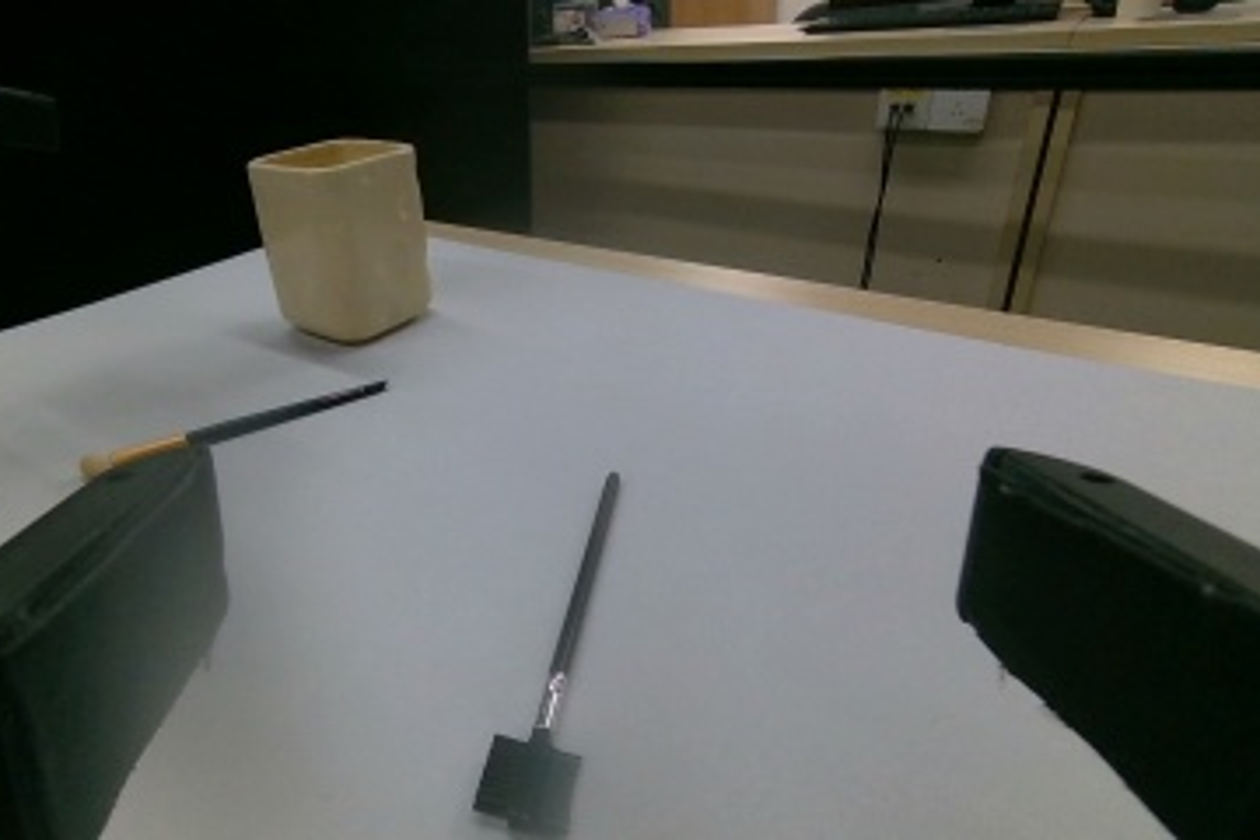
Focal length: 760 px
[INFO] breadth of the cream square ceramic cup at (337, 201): 97 millimeters
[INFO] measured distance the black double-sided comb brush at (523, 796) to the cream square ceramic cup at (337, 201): 339 millimeters
